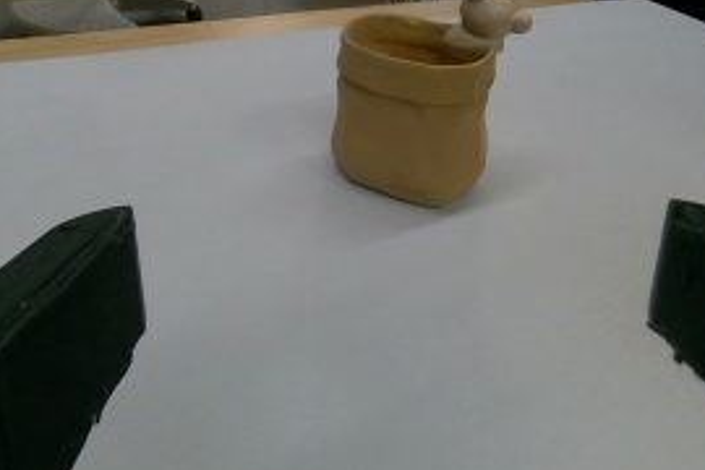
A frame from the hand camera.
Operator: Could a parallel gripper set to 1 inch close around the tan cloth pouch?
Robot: no
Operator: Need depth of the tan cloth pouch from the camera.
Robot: 10.0 inches
